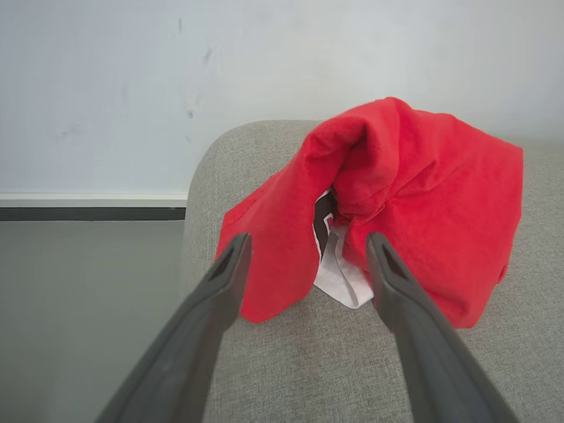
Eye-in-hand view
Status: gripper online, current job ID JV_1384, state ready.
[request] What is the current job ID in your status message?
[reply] JV_1384
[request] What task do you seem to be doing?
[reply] You seem to be reaching your gripper towards a crumpled red cloth item, probably to pick it up or handle it.
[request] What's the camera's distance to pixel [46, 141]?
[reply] 49.7 cm
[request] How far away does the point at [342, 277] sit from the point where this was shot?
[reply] 19.0 cm
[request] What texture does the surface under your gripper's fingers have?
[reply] It has a fine, speckled grey texture, like woven fabric.
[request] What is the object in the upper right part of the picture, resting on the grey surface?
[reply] It is a crumpled piece of red fabric with a white tag-like piece attached.
